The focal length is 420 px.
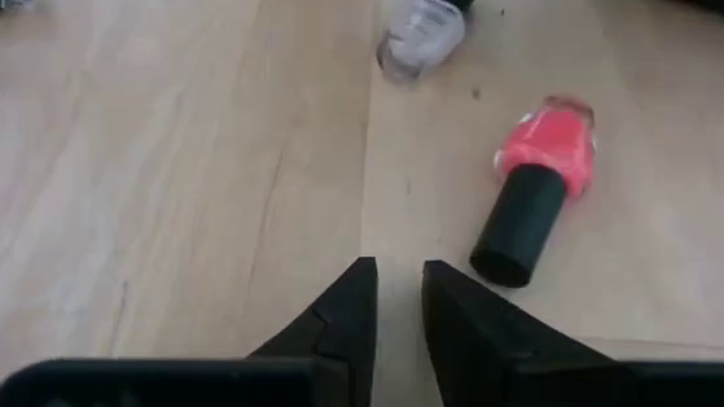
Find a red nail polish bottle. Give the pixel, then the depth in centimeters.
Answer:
(542, 161), 11.6 centimeters

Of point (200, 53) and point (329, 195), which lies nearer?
point (329, 195)

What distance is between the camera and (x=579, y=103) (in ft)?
0.467

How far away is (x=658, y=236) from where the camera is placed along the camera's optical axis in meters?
0.118

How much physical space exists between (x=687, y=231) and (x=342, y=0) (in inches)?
5.68

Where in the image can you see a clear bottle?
(429, 25)

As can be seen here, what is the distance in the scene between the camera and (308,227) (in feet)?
0.378

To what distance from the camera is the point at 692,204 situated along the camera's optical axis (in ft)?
0.407

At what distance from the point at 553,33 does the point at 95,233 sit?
17.4 centimetres

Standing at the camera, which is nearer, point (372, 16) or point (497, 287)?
point (497, 287)

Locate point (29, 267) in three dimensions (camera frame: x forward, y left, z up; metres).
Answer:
(0.105, 0.085, -0.016)

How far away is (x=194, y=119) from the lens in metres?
0.134

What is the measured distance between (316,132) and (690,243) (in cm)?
11.3

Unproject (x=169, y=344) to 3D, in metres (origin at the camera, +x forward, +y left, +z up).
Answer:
(0.097, 0.045, -0.033)

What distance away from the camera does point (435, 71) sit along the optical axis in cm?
15.0

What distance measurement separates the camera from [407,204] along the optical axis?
12.0cm

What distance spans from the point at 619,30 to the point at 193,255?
179mm

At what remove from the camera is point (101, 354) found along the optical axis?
9.5 cm

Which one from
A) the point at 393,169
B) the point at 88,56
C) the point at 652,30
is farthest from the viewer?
the point at 652,30
